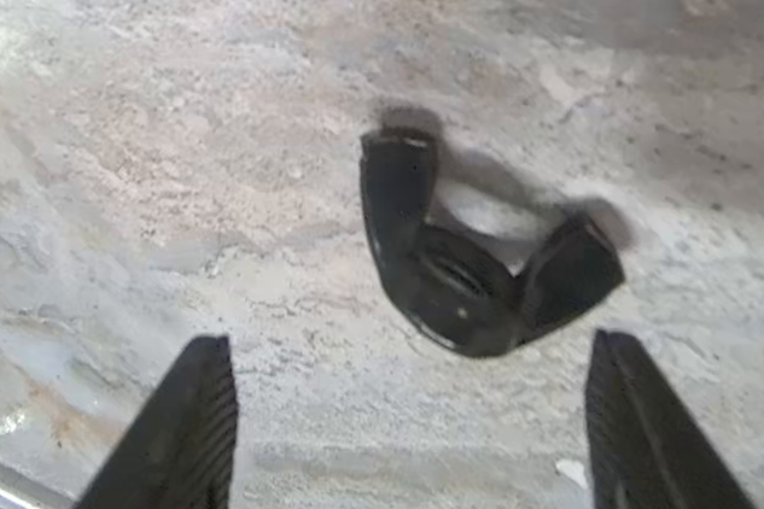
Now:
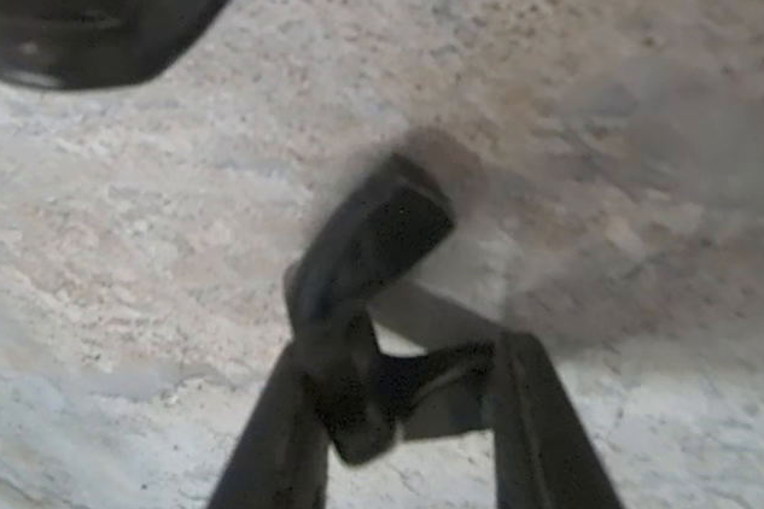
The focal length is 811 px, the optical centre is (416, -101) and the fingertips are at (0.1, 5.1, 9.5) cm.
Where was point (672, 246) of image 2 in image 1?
[594, 89]
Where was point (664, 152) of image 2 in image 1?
[573, 1]
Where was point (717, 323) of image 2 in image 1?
[641, 162]
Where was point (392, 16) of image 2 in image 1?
out of view
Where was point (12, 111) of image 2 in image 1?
[77, 4]
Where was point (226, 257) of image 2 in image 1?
[246, 127]
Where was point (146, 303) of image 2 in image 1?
[188, 176]
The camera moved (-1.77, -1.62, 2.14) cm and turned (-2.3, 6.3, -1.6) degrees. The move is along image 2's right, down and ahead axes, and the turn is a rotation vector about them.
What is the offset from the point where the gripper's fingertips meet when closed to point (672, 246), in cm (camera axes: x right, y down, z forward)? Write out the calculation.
In image 1: (594, 89)
Lens distortion: small
Corrected for the turn = (594, 89) rotated by (2.3, -6.3, 1.6) degrees = (497, 55)
Disparity in y = 55 − 246 = -191 px
Pixels from centre = 55 − (-101) = 156 px
Depth = (focal length × move down − pixels from centre × move ahead) ÷ disparity = (811 × (-1.62) − 156 × 2.14) ÷ (-191) = (-1313.82 − 333.84) ÷ (-191) = -1647.66 ÷ (-191) = 8.6 cm
Right of the camera ≈ 2.7 cm
Down from the camera ≈ 3.4 cm
From the fingertips = (right, down, depth) − fingertips = (2.7, 3.4, 8.6) − (0.1, 5.1, 9.5) = (2.6, -1.7, -0.9) cm
If I closed now, would that point be between the fingertips? no
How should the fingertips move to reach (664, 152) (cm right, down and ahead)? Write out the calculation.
In image 1: (573, 1)
Lens distortion: small
Corrected for the turn = (573, 1) rotated by (2.3, -6.3, 1.6) degrees = (479, -30)
Disparity in x = 479 − 664 = -185 px
Pixels from centre = 479 − 416 = 63 px
Depth = (focal length × move right − pixels from centre × move ahead) ÷ disparity = (811 × (-1.77) − 63 × 2.14) ÷ (-185) = (-1435.47 − 134.82) ÷ (-185) = -1570.29 ÷ (-185) = 8.5 cm
Right of the camera ≈ 2.6 cm
Down from the camera ≈ 2.5 cm
From the fingertips = (right, down, depth) − fingertips = (2.6, 2.5, 8.5) − (0.1, 5.1, 9.5) = (2.5, -2.6, -1.0) cm
If I closed now, would that point be between the fingertips? no
